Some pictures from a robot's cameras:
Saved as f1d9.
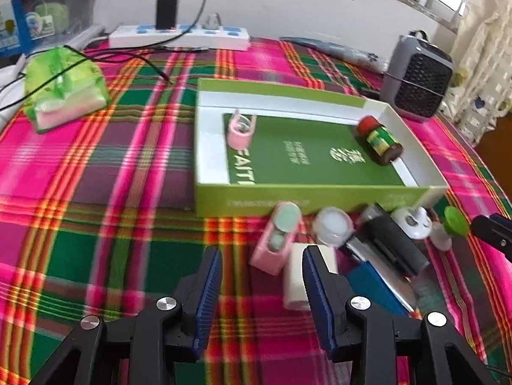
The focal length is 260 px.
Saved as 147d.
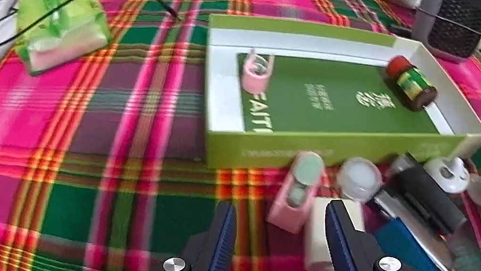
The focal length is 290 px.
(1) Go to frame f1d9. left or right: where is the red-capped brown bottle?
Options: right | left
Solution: right
